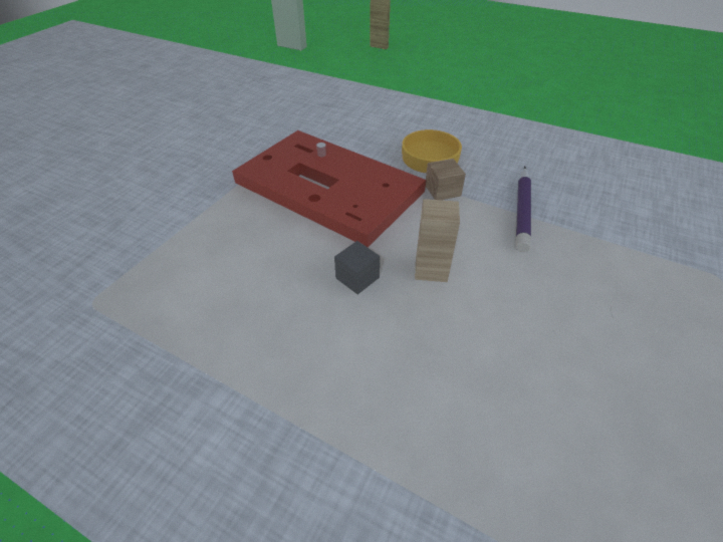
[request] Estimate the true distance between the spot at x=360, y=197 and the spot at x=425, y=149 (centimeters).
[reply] about 15 cm
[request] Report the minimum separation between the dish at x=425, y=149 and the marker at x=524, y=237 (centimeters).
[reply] about 8 cm
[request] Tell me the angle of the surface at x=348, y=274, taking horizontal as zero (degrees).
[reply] about 89 deg
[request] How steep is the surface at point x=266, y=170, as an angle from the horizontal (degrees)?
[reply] about 0 deg
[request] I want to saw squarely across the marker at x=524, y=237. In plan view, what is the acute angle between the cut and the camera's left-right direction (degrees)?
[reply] about 15 deg
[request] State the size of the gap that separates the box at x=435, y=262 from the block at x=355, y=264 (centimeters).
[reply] about 3 cm
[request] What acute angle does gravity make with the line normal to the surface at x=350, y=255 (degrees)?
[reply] about 0 deg
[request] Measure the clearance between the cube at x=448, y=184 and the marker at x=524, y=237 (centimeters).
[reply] about 6 cm
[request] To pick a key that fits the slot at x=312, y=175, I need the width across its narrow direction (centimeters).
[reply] about 2 cm
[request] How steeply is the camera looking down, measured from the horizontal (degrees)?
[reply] about 47 deg
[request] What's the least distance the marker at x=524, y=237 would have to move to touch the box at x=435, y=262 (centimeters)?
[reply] about 7 cm
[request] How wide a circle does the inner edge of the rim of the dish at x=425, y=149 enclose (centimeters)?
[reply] about 7 cm
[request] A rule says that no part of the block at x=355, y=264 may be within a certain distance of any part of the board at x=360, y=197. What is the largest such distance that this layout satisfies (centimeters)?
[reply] about 2 cm
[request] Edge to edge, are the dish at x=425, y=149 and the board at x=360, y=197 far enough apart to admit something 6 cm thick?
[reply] nope
